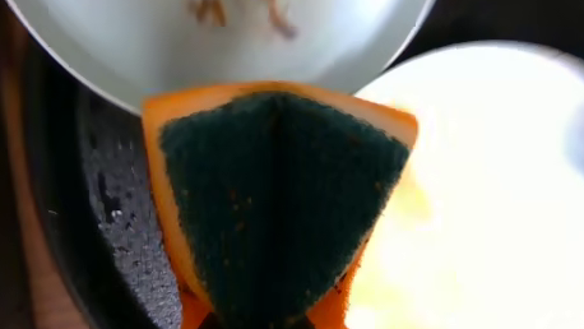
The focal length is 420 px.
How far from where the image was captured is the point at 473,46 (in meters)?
0.20

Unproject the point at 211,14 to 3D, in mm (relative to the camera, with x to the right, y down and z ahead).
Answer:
(-36, -67, 183)

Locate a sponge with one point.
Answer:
(278, 188)

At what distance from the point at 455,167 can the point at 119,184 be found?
16.0 cm

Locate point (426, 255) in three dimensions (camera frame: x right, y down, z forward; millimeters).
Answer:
(66, 45, 209)

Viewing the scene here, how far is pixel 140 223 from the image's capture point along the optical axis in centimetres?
18.6

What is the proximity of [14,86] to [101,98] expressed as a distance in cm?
3.9

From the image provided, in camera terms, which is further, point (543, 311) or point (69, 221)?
point (543, 311)

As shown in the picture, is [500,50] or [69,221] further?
[500,50]

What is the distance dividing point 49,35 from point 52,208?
0.07m

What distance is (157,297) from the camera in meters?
0.19

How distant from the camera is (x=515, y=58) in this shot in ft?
0.68

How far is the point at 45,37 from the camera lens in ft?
0.52

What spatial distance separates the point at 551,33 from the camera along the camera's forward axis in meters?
0.22

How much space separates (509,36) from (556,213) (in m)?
0.09

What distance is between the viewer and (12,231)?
6.98 inches

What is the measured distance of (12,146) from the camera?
17.6 cm
